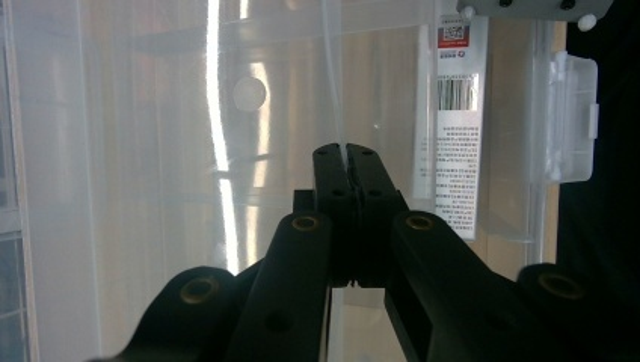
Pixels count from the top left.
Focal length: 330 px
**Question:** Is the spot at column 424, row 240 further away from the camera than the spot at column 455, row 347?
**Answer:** yes

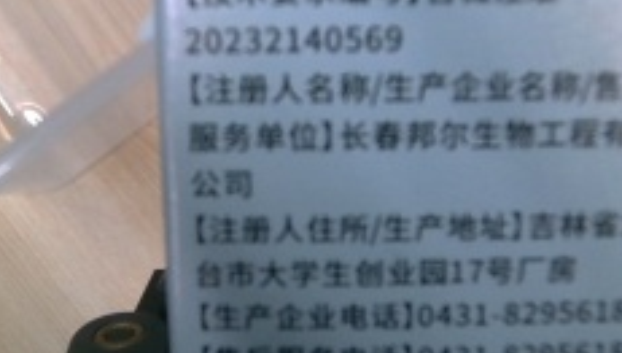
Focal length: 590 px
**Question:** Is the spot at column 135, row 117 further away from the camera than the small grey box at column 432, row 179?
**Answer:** yes

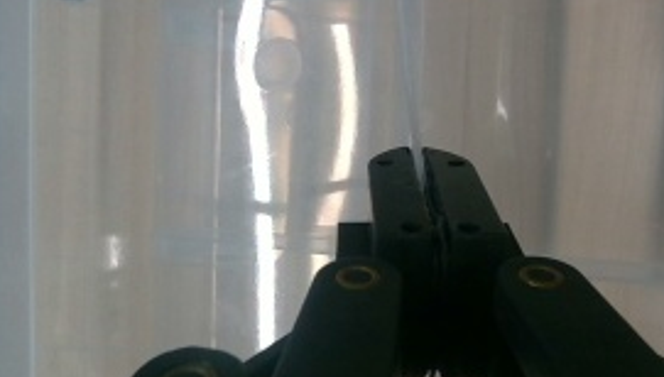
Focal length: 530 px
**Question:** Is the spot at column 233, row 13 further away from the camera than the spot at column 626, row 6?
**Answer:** yes

